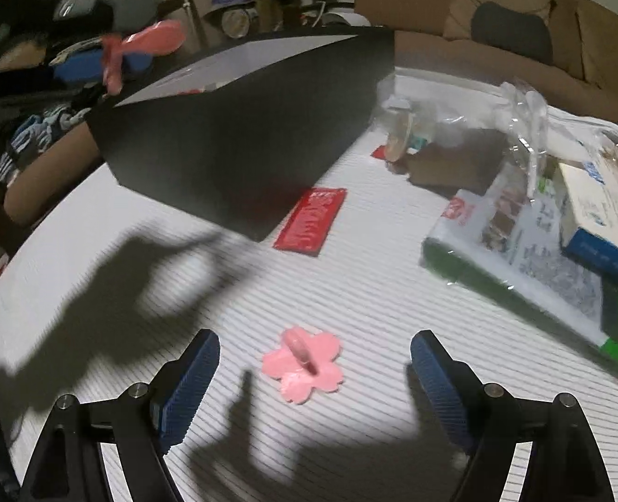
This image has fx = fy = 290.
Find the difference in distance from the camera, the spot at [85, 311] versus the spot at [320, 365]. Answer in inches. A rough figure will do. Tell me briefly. Something like 2 inches.
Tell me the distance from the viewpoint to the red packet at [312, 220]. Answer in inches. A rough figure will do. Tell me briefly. It's 8 inches away.
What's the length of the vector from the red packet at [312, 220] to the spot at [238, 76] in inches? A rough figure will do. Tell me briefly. They're about 15 inches apart.
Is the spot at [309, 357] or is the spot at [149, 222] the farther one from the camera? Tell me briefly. That would be the spot at [149, 222].
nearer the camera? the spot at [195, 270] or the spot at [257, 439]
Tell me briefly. It's the spot at [257, 439].
